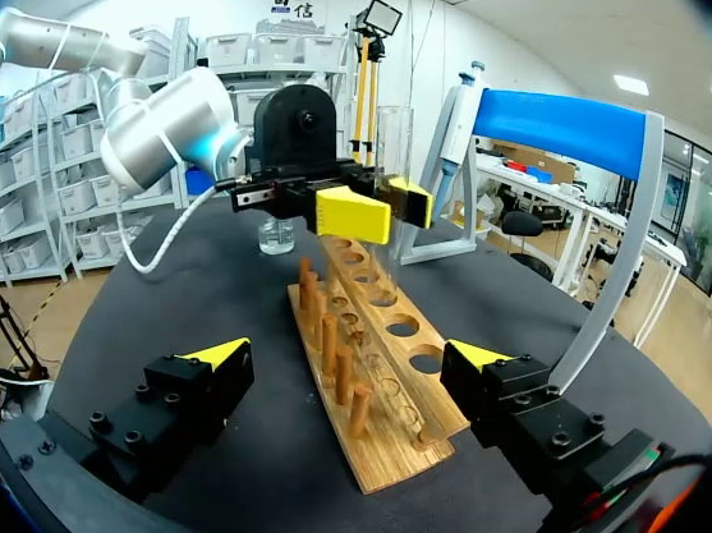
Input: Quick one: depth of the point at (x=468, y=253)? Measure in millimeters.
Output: 446 mm or so.
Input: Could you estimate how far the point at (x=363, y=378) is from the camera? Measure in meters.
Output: 0.207 m, roughly.
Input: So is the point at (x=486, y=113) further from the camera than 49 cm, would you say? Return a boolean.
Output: false
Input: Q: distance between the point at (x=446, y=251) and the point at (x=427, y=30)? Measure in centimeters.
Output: Just about 286.5 cm.
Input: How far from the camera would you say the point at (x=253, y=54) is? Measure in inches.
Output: That's 52.1 in.
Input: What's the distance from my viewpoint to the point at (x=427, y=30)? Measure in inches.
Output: About 74.7 in from the camera.
